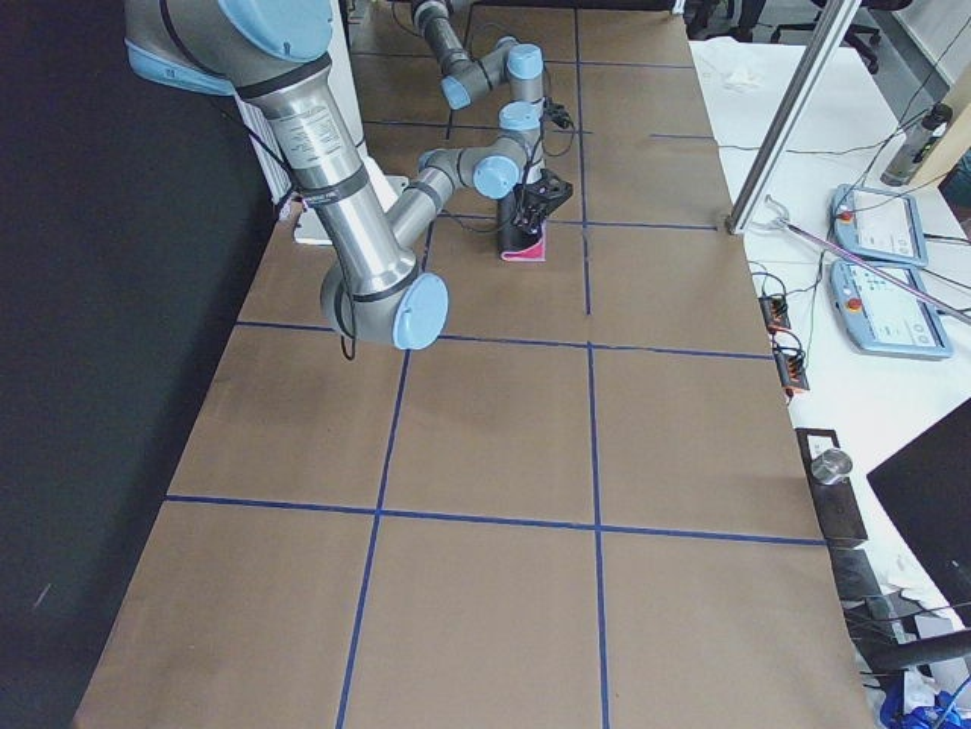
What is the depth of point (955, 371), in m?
1.316
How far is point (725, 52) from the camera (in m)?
2.163
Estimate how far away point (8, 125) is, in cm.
71.6
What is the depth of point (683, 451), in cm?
109.0
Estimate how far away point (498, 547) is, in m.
0.983
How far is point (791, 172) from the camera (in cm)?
175.0
